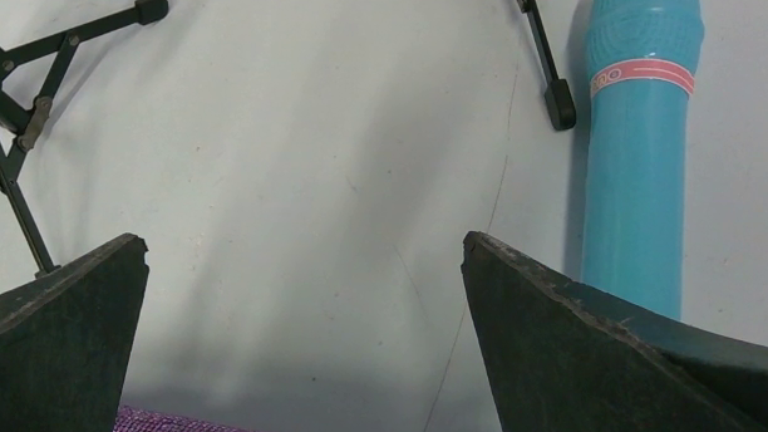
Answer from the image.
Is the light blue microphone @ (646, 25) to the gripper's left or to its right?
right
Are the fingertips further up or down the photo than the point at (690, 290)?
up
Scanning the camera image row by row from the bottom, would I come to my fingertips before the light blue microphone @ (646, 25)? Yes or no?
yes
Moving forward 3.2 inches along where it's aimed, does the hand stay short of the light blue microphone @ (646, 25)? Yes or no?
yes
